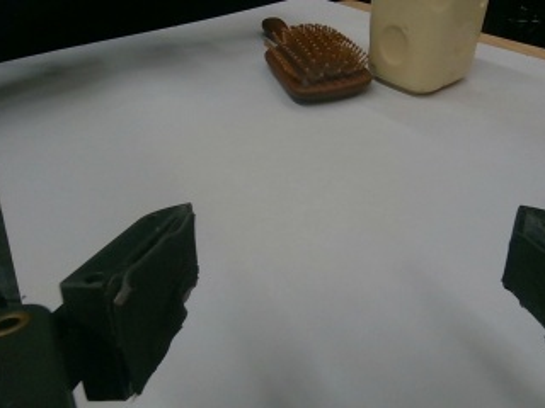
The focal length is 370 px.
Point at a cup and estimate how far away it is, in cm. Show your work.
Position in the image: (424, 38)
Endpoints: (370, 47), (476, 47)
Size in pixels = 476 - 370 = 106 px
Physical size ≈ 9.5 cm
Distance from the camera = focal length * physical size / size in pixels = 370 * 9.5 / 106 = 33.2 cm
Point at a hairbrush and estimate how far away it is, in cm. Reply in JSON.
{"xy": [319, 63], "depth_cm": 33.7}
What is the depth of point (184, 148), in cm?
29.2
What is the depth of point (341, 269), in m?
0.20
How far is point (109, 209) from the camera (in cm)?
24.0
